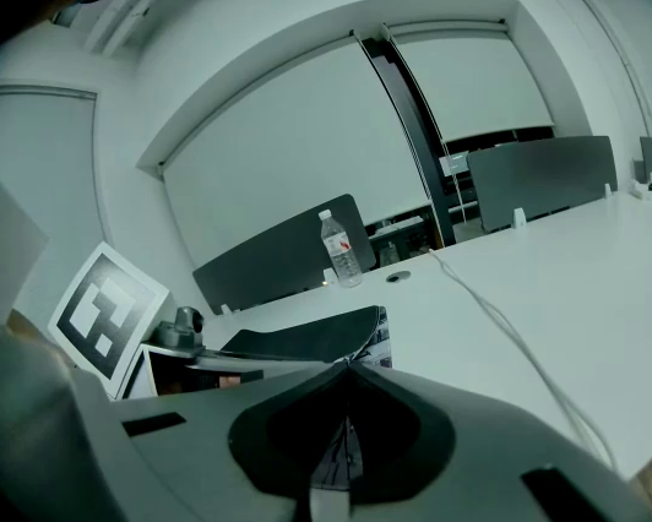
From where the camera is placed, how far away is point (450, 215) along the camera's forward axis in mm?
682

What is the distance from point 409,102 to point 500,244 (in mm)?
697

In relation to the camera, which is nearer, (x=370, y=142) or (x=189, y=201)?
(x=370, y=142)

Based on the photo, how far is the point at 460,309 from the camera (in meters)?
0.24

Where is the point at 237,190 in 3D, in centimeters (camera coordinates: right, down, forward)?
(-42.0, -32.8, 81.5)

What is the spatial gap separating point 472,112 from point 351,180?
2.098 ft

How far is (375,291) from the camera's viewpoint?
43.6 centimetres

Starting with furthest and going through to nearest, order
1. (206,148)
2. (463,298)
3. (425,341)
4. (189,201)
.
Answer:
(189,201)
(206,148)
(463,298)
(425,341)

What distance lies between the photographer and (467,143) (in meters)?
0.60

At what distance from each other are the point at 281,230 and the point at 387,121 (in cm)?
57.7

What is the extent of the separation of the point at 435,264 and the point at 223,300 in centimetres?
84.6

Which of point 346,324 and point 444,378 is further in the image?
point 346,324

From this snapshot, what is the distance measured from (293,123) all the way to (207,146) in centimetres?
47.8

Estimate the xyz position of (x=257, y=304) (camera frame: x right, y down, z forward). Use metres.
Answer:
(-0.283, 0.177, 0.744)

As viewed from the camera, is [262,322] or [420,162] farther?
[420,162]

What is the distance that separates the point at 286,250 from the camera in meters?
0.63

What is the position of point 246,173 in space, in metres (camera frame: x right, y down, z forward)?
(-0.364, -0.395, 0.782)

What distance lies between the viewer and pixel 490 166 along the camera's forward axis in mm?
380

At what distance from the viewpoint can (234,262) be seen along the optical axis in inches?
27.64

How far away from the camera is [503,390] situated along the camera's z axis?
0.10 m

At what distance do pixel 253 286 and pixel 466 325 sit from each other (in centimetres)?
70.0

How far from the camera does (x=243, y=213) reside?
83.9 centimetres

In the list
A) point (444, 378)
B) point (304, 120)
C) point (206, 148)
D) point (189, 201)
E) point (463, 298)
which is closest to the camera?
point (444, 378)
